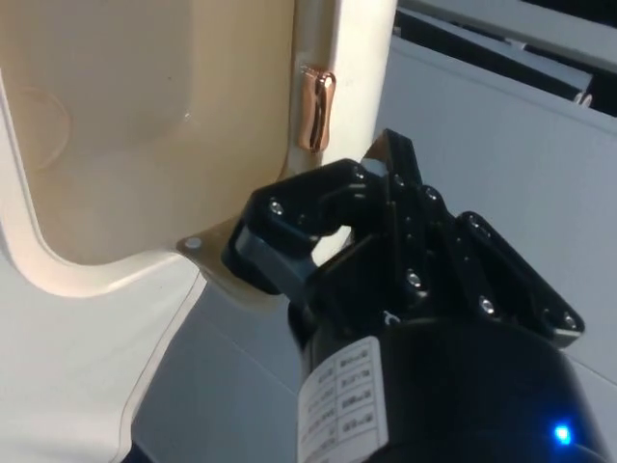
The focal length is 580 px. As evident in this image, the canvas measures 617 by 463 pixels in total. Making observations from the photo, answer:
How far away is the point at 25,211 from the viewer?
346 mm

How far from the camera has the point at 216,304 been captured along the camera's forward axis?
5.116 ft

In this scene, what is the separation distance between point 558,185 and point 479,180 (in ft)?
0.49

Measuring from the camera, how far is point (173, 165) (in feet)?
1.72

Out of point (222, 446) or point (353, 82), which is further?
point (222, 446)

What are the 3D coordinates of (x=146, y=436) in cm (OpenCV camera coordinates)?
(-46.3, 54.7, 166.4)

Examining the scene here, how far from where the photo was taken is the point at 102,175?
19.76 inches

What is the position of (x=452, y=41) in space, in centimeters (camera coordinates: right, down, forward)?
(30.1, -42.5, 125.3)

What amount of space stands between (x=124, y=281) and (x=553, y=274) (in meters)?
0.91

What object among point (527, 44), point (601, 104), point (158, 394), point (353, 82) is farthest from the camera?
point (158, 394)

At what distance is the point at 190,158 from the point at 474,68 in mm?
853

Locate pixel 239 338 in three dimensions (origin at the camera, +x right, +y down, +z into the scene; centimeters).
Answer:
(-18.3, 24.8, 151.4)

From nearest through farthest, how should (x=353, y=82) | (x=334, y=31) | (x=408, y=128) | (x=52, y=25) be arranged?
(x=334, y=31), (x=353, y=82), (x=52, y=25), (x=408, y=128)

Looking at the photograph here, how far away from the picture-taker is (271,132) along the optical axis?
480 millimetres

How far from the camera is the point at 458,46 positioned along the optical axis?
1245mm

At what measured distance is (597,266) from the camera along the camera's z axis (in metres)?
1.08

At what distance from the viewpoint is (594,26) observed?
1.35 metres

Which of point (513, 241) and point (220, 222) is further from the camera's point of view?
point (513, 241)

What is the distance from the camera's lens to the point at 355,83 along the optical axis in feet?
0.99

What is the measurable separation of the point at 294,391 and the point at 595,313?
2.257 ft

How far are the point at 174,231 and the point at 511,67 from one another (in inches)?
37.07

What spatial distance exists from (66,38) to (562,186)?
0.94m

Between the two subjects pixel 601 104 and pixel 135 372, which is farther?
pixel 601 104
